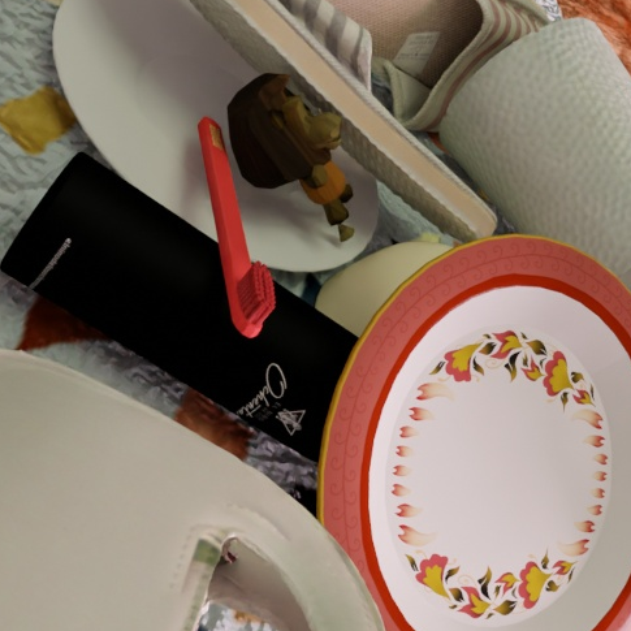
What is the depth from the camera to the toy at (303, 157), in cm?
63.2
